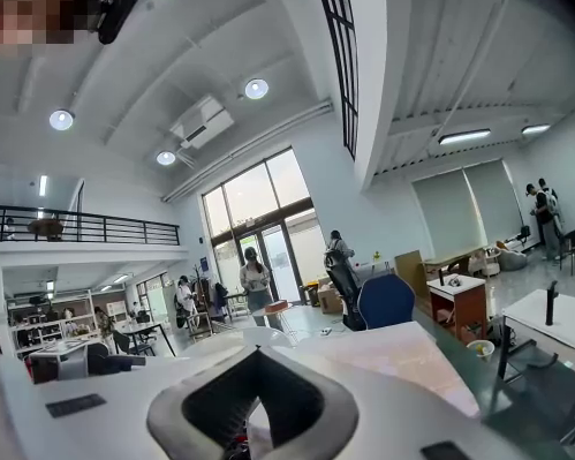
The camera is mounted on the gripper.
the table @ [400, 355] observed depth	1.6 feet
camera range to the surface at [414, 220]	11.7 feet
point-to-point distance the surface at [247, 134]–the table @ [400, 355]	18.4 feet
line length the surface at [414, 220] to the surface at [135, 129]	23.6 feet
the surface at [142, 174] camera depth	14.9 feet
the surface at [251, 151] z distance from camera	16.4 feet
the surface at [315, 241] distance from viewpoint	14.7 feet
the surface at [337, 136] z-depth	14.3 feet
